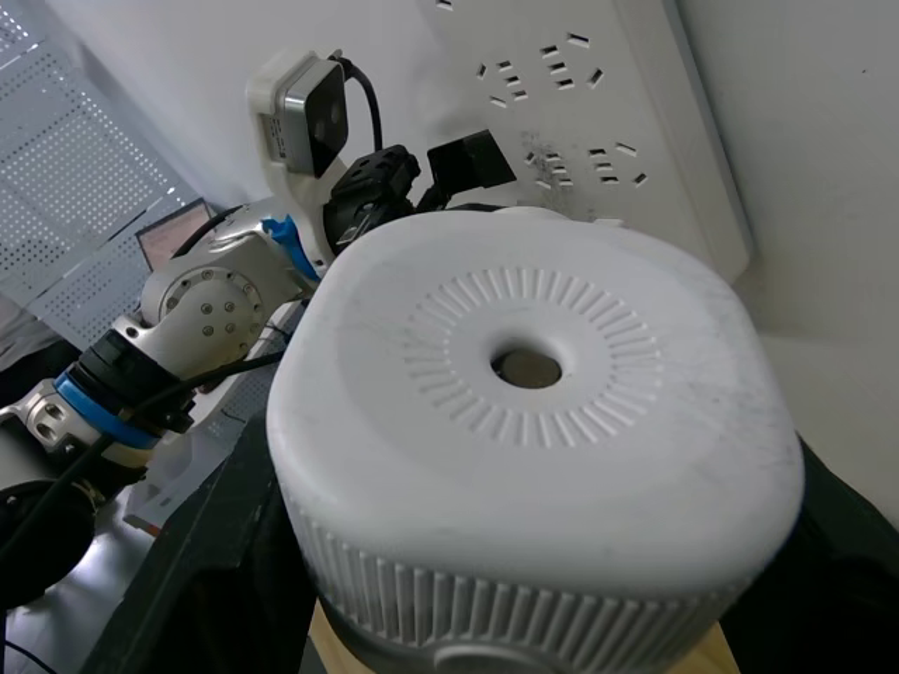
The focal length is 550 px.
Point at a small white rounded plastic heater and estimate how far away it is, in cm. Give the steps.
Pixel: (535, 450)
Edge pixels: (270, 442), (795, 442)
Size in pixels = 795 - 270 = 525 px
Real size ≈ 5.8 cm
Depth = focal length × real size / size in pixels = 550 × 5.8 / 525 = 6.1 cm
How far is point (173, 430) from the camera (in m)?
0.288
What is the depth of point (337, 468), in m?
0.055
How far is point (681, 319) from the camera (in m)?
0.069
